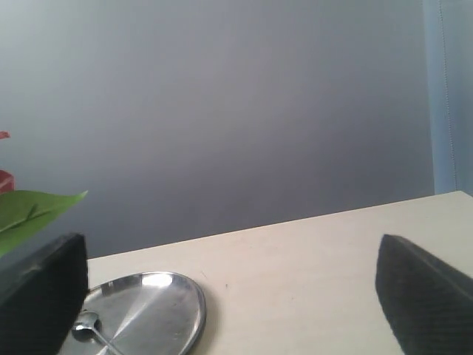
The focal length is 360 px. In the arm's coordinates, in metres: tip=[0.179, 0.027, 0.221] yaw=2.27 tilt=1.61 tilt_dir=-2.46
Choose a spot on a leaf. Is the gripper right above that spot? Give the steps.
Leaf: pixel (29, 214)
Where the gripper would land: below the picture
Gap right in the picture ≈ -0.143 m
Gap up in the picture ≈ 0.124 m
Picture right, in the arm's axes = (cos(yaw), sin(yaw)) = (cos(2.27), sin(2.27)) = (-0.644, 0.765)
Picture up, in the arm's axes = (-sin(yaw), cos(yaw)) = (-0.765, -0.644)
Move = gap right * picture right + gap up * picture up = -0.143 * (-0.644, 0.765) + 0.124 * (-0.765, -0.644) = (-0.003, -0.189) m
Goal = tip + move = (0.179, 0.027) + (-0.003, -0.189) = (0.176, -0.162) m
Distance to move = sqrt((-0.003)^2 + (-0.189)^2) = 0.189 m
Lined up (within 0.02 m)? 0.189 >= 0.02, so no
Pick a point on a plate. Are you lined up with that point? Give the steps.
Plate: pixel (159, 311)
Where the gripper would land: below the picture
Gap right in the picture ≈ -0.161 m
Gap up in the picture ≈ 0.324 m
Picture right, in the arm's axes = (cos(yaw), sin(yaw)) = (cos(2.27), sin(2.27)) = (-0.644, 0.765)
Picture up, in the arm's axes = (-sin(yaw), cos(yaw)) = (-0.765, -0.644)
Move = gap right * picture right + gap up * picture up = -0.161 * (-0.644, 0.765) + 0.324 * (-0.765, -0.644) = (-0.144, -0.332) m
Goal = tip + move = (0.179, 0.027) + (-0.144, -0.332) = (0.035, -0.305) m
Distance to move = sqrt((-0.144)^2 + (-0.332)^2) = 0.362 m
Lined up (within 0.02 m)? 0.362 >= 0.02, so no
